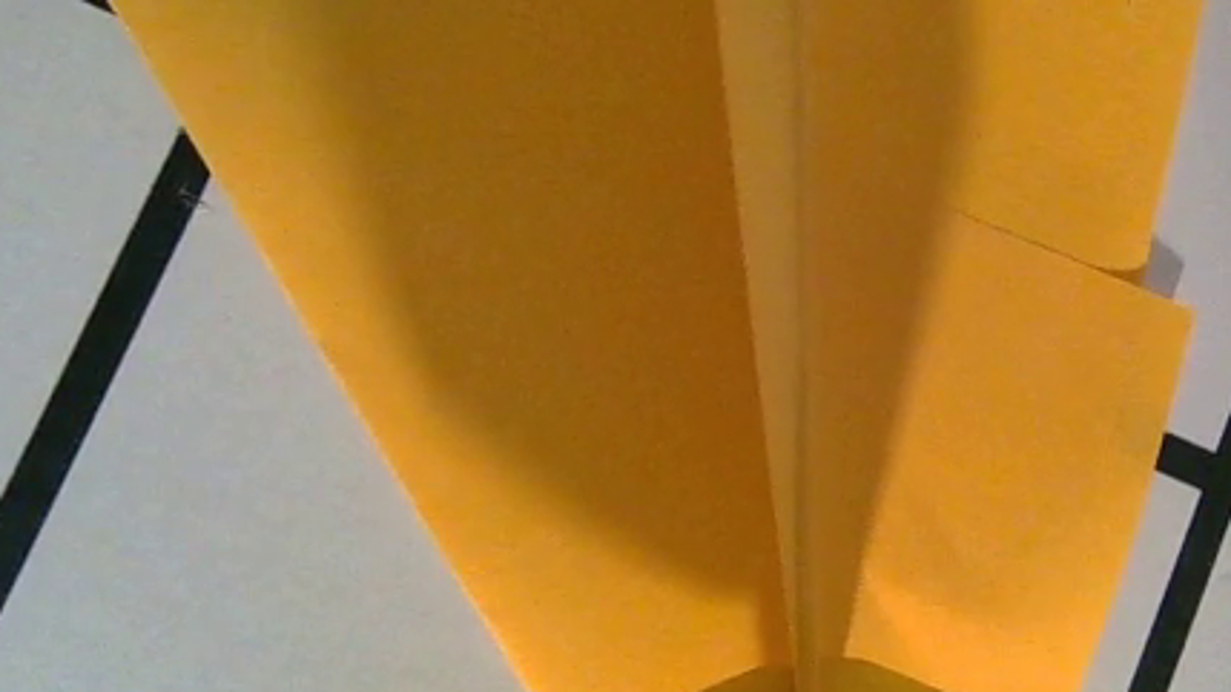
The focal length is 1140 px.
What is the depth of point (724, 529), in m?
0.101
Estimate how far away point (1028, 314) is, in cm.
10.5
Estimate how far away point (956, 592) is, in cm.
10.3
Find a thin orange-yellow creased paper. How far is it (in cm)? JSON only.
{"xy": [664, 10], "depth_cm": 10.1}
